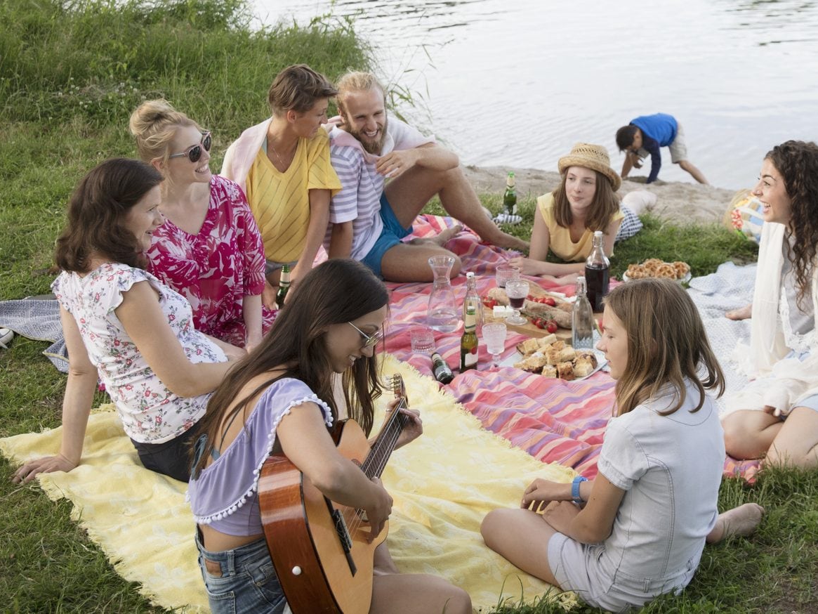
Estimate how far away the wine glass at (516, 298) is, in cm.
558.2
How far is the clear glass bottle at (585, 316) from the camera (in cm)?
531.2
